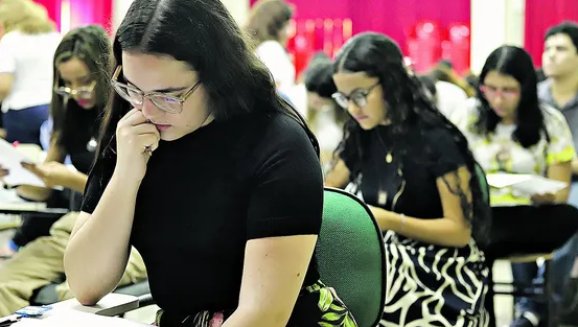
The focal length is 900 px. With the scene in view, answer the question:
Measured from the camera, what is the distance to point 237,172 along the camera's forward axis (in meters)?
1.44

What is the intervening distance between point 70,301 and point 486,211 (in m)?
1.34

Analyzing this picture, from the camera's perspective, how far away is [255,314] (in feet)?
4.44

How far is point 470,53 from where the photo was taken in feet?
40.1

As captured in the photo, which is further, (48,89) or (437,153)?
(48,89)

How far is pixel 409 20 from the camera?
12798 mm

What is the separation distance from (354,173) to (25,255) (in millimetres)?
1062

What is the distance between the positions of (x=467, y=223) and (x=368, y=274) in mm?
691

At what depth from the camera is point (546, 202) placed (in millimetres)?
3218

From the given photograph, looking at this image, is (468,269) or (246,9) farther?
(246,9)

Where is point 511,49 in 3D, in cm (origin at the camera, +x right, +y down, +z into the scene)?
(83, -42, 335)

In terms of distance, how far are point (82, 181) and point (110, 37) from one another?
1330 mm

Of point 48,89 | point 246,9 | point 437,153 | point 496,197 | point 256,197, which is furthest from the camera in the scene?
point 246,9

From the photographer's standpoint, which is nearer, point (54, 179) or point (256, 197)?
point (256, 197)

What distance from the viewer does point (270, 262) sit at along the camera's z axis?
1.36 meters

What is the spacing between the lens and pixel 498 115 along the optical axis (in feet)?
11.3

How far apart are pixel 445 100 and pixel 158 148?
366 centimetres

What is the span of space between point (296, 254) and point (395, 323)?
106 cm

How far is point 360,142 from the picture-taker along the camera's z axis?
2650mm

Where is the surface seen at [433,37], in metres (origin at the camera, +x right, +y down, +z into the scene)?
(2.02, -1.77, 12.62)

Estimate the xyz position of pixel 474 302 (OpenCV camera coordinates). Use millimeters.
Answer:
(495, 372, 2426)

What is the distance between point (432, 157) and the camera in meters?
2.46

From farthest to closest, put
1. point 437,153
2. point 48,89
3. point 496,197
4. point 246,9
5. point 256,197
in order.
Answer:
1. point 246,9
2. point 48,89
3. point 496,197
4. point 437,153
5. point 256,197
